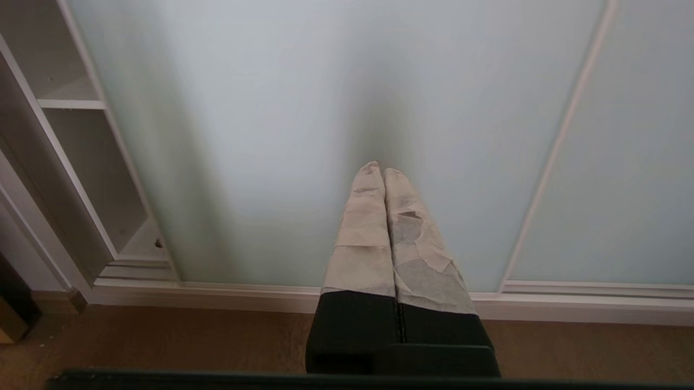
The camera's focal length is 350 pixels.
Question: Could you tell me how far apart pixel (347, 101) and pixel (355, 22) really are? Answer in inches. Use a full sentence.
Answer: As the crow flies, pixel (347, 101) to pixel (355, 22) is 5.0 in.

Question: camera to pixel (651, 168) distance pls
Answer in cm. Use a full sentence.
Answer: The distance between the lens and pixel (651, 168) is 66.5 cm.

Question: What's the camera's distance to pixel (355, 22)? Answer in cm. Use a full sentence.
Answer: Pixel (355, 22) has a depth from the camera of 53.1 cm.

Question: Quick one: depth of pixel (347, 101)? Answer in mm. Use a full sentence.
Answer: Along the camera's viewing axis, pixel (347, 101) is 607 mm out.

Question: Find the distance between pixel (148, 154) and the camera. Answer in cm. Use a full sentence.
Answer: The camera is separated from pixel (148, 154) by 68.3 cm.

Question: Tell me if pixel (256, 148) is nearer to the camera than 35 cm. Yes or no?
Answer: no

